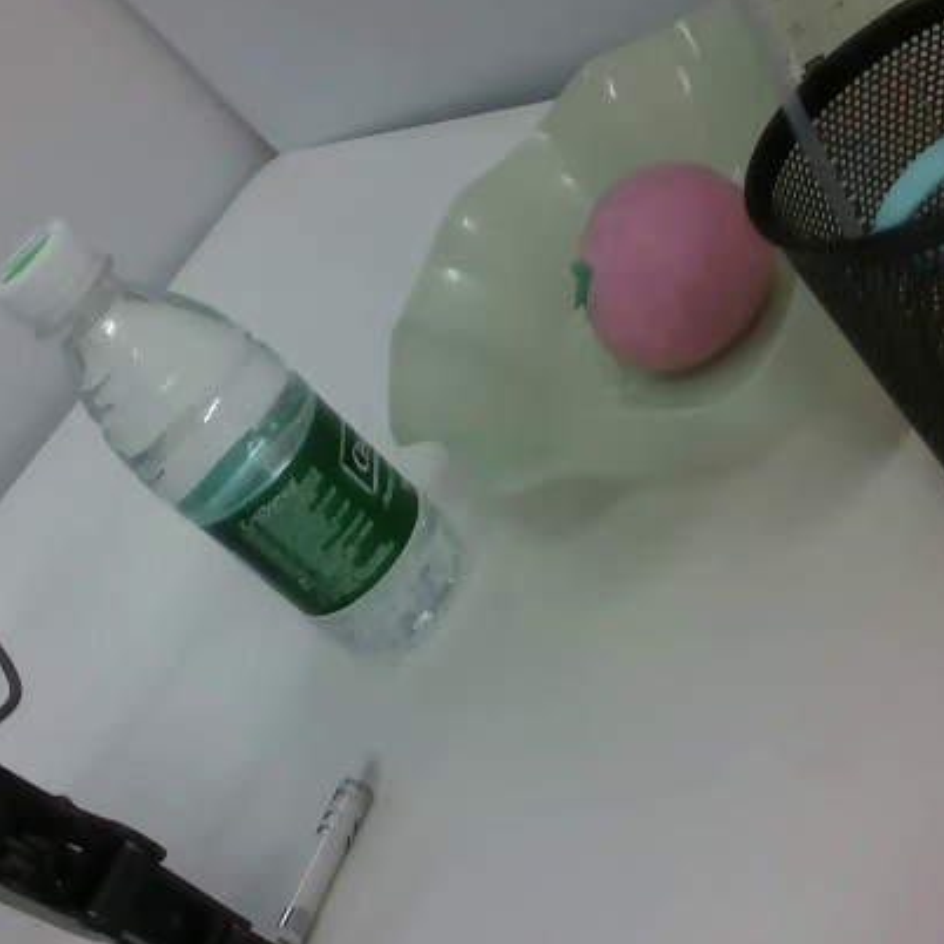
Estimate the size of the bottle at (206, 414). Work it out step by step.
Physical size ≈ 17.9 cm
Edges: (27, 240), (425, 628)
Apparent size = √((425 − 27)² + (628 − 240)²) = 556 px
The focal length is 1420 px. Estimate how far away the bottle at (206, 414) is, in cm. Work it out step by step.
Depth = focal length × physical size ÷ apparent size = 1420 × 17.9 ÷ 556 = 45.7 cm
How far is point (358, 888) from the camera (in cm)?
42.5
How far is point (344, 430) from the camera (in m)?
0.465
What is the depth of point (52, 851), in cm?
36.4
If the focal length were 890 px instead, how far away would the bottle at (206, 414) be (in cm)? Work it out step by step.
Depth = focal length × physical size ÷ apparent size = 890 × 17.9 ÷ 556 = 28.7 cm
